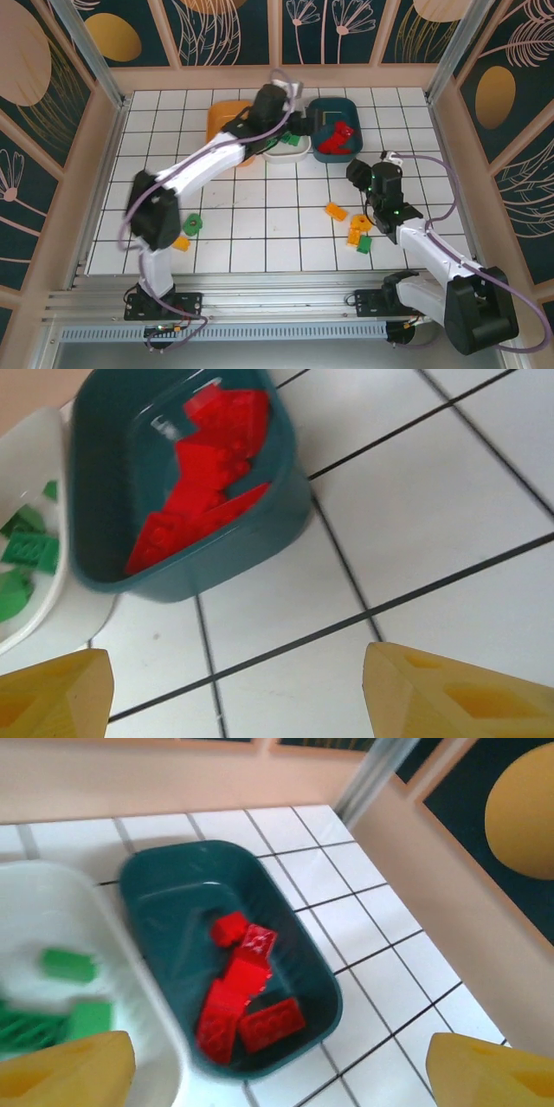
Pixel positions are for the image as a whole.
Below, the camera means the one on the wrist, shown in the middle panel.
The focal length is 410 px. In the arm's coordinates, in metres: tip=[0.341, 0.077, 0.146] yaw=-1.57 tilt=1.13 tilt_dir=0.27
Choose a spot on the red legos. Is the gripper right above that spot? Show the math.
Red legos: pixel (207, 489)
Where the gripper would land: (377, 729)
Error right in the picture ≈ -0.078 m
Error up in the picture ≈ 0.155 m
Picture right, in the arm's axes = (cos(yaw), sin(yaw)) = (cos(-1.57), sin(-1.57)) = (0.001, -1.000)
Picture up, in the arm's axes = (-sin(yaw), cos(yaw)) = (1.000, 0.001)
Move = error right × picture right + error up × picture up = -0.078 × (0.001, -1.000) + 0.155 × (1.000, 0.001) = (0.155, 0.078) m
New position = tip + move = (0.341, 0.077) + (0.155, 0.078) = (0.496, 0.155) m
Distance to move = √(0.155² + 0.078²) = 0.174 m
Lined up (within 0.02 m)? 0.174 ≥ 0.02, so no
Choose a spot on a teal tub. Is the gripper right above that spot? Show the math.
Teal tub: pixel (104, 403)
Where the gripper would land: (377, 729)
Error right in the picture ≈ -0.175 m
Error up in the picture ≈ 0.279 m
Picture right, in the arm's axes = (cos(yaw), sin(yaw)) = (cos(-1.57), sin(-1.57)) = (0.001, -1.000)
Picture up, in the arm's axes = (-sin(yaw), cos(yaw)) = (1.000, 0.001)
Move = error right × picture right + error up × picture up = -0.175 × (0.001, -1.000) + 0.279 × (1.000, 0.001) = (0.279, 0.175) m
New position = tip + move = (0.341, 0.077) + (0.279, 0.175) = (0.620, 0.252) m
Distance to move = √(0.279² + 0.175²) = 0.329 m
Lined up (within 0.02 m)? 0.329 ≥ 0.02, so no
